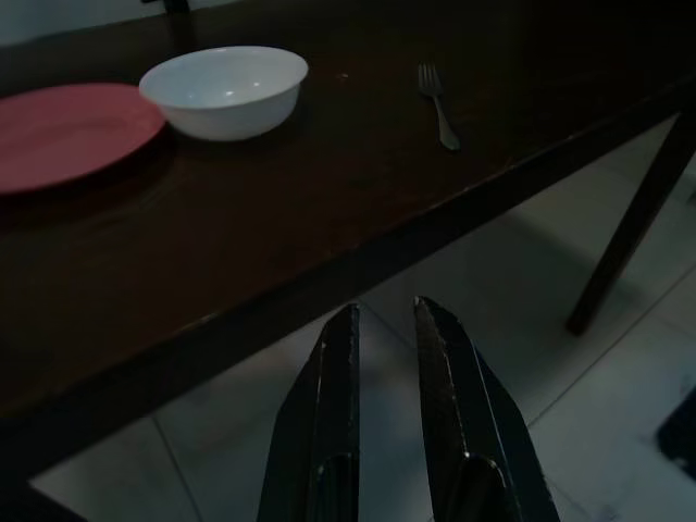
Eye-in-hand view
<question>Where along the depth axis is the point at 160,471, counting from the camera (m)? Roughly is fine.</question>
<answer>Approx. 0.84 m</answer>
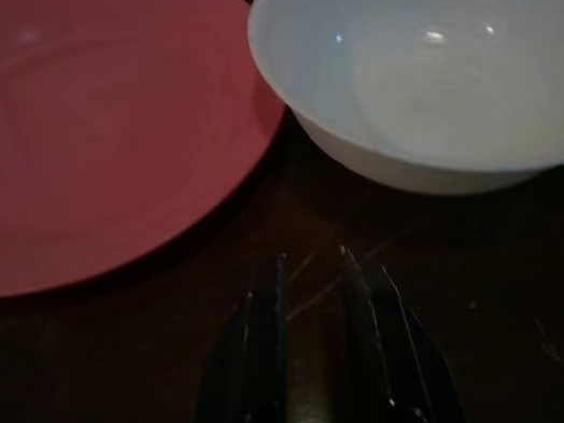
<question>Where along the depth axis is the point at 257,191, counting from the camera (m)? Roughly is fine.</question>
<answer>Approx. 0.18 m</answer>
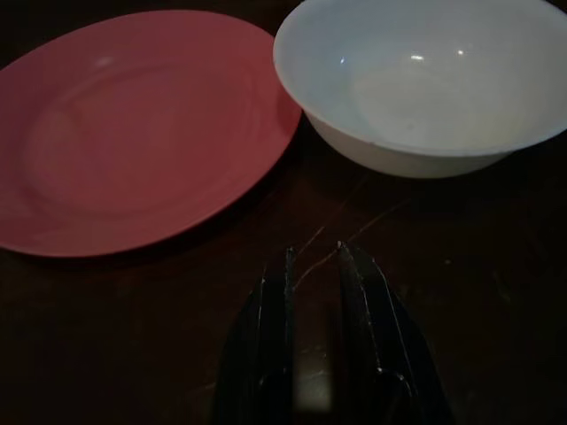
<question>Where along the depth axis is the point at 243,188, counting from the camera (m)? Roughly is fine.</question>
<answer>Approx. 0.17 m</answer>
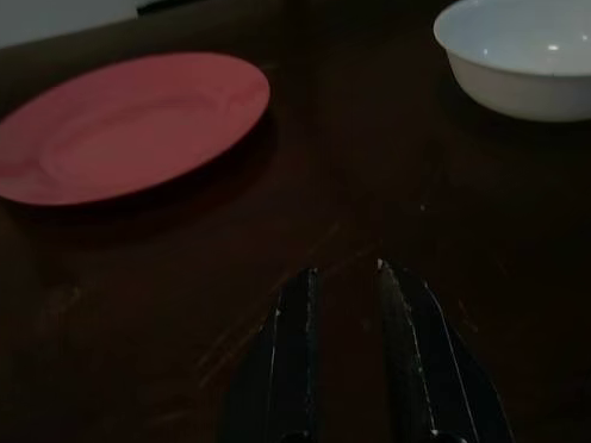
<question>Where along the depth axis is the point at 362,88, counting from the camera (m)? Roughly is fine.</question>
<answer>Approx. 0.36 m</answer>
